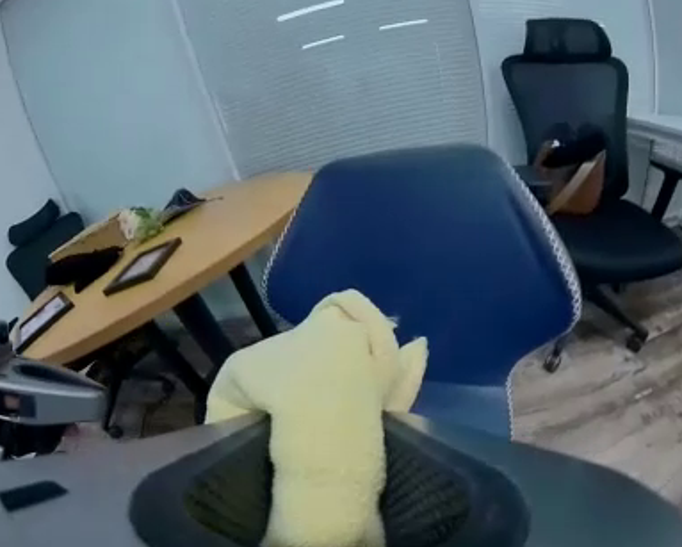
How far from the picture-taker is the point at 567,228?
69.8cm

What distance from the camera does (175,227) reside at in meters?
0.644

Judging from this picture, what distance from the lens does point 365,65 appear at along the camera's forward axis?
822 millimetres

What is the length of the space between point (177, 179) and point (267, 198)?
0.724m

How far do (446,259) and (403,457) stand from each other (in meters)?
0.291

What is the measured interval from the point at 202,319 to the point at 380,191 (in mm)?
520

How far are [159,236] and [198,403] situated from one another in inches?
30.48

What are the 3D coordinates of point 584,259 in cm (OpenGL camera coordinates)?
(66.3, 3.8, -58.6)

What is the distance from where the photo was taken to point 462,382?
0.421m

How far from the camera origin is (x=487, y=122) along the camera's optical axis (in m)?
0.916

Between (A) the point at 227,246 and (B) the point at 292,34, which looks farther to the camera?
(B) the point at 292,34

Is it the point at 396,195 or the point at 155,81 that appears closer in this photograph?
the point at 396,195

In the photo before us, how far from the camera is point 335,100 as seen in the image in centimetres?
89.3

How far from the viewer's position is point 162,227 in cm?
66.3

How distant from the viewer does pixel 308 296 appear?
439 mm

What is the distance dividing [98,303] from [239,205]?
1.269 feet

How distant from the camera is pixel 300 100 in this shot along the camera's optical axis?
0.892m

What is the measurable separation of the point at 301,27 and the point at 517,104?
0.819 m

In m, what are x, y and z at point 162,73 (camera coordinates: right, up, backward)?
(-0.699, 0.789, -0.795)

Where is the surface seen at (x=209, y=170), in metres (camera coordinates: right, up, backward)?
(-0.556, 0.437, -1.024)

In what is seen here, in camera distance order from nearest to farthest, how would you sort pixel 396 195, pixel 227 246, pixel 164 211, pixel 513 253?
pixel 513 253
pixel 396 195
pixel 227 246
pixel 164 211

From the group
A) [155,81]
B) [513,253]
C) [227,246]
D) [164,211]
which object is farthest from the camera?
[155,81]

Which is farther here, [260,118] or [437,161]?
[260,118]
